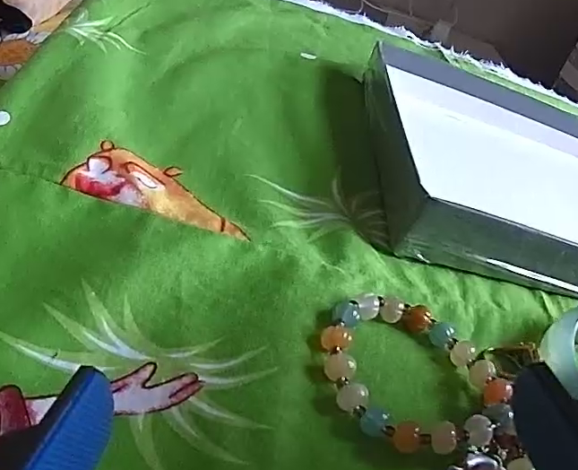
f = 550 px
the surface at column 291, row 195 depth (from camera): 9 inches.
nearer to lens (the surface at column 566, row 367 / the surface at column 433, row 112): The surface at column 566, row 367.
the surface at column 427, row 194 distance from lens: 8 inches.
nearest to cam (the surface at column 291, row 248|the surface at column 314, row 337): The surface at column 314, row 337.
the surface at column 209, row 169 depth estimate: 9 inches.
